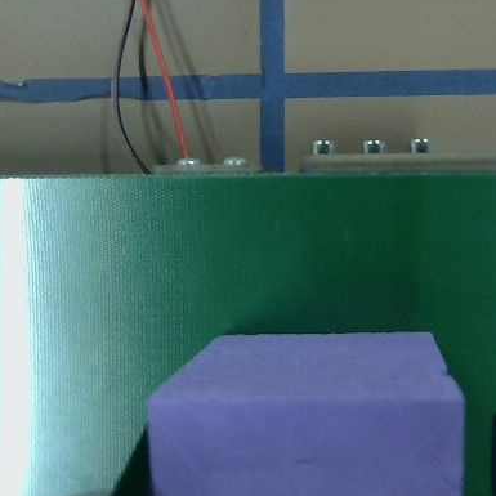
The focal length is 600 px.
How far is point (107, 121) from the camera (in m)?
0.25
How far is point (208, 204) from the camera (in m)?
0.17
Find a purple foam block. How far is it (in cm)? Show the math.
Pixel: (281, 432)
Endpoints: (150, 430), (463, 430)
Span in pixels = 463 - 150 = 313 px
Real span ≈ 6.6 cm
Distance = focal length × real span / span in pixels = 600 × 6.6 / 313 = 12.7 cm
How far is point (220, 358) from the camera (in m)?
0.15
